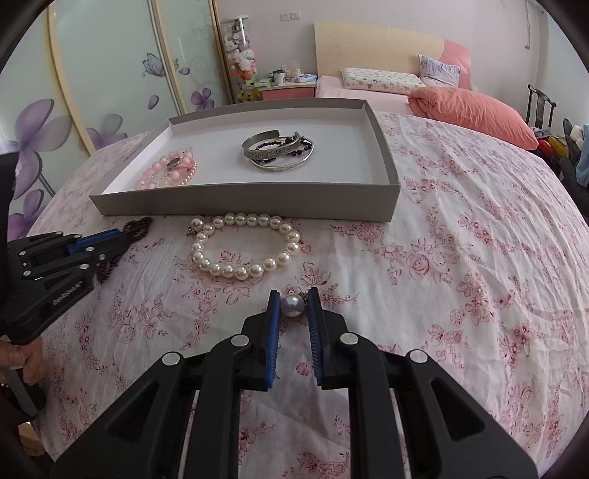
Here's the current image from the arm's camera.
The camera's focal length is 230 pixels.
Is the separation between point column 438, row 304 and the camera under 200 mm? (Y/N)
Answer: Y
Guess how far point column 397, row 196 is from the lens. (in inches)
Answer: ~5.5 in
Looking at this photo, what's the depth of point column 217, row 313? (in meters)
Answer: ~0.128 m
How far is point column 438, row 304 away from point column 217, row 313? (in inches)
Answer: ~5.3 in
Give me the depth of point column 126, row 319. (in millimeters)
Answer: ~127 mm
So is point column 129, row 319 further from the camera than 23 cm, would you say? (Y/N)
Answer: N
